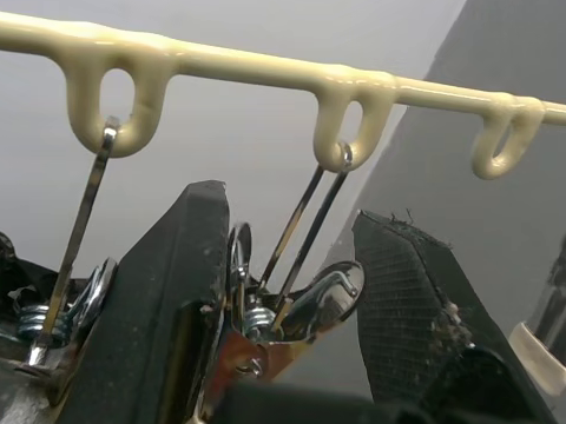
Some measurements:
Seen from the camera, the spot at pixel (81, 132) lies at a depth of 85 millimeters.
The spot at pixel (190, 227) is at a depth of 78 millimeters.
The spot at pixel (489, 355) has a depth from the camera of 64 millimeters.
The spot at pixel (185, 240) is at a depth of 74 millimeters.
